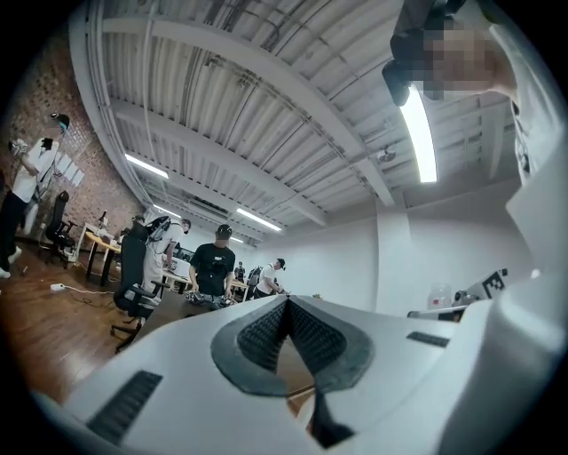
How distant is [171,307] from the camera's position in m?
0.668

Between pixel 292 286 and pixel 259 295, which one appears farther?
pixel 292 286

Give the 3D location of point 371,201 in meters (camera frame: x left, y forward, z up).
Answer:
(-1.814, 2.520, 0.564)

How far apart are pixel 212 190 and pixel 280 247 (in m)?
2.768

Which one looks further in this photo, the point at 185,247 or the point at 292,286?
the point at 185,247

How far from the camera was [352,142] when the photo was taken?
1258 millimetres

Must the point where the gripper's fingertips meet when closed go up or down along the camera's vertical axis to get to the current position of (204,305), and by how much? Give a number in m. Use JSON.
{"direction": "down", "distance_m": 0.635}

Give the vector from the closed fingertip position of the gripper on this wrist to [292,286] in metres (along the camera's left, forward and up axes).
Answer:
(-0.186, 3.395, -1.559)

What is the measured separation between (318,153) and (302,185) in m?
0.818

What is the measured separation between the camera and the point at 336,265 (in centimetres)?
272.9

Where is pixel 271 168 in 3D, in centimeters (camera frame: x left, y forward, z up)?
(26.7, 238.0, 111.7)

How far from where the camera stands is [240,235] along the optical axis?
17.902 ft

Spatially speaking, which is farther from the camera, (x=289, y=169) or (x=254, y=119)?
(x=289, y=169)

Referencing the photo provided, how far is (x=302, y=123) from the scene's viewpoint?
151.7cm

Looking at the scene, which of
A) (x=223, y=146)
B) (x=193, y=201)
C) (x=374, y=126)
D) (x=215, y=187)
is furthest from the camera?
(x=193, y=201)

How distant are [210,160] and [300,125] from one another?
5.049 feet

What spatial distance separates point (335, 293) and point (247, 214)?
8.379 ft

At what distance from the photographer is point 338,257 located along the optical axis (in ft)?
9.059

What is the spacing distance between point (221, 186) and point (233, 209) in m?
0.757

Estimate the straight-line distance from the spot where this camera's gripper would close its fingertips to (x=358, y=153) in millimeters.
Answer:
1787

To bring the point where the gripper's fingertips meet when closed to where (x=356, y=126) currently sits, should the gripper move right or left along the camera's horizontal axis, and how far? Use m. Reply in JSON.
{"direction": "right", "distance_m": 0.898}

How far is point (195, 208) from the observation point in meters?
3.884

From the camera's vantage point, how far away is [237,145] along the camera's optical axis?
1.998 m

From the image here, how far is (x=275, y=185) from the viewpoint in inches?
100.34

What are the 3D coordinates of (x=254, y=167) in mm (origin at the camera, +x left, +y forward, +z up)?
(576, 2325, 1121)

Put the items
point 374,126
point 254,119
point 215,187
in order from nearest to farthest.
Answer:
point 374,126 < point 254,119 < point 215,187

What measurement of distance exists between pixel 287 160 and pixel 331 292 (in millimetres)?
2719
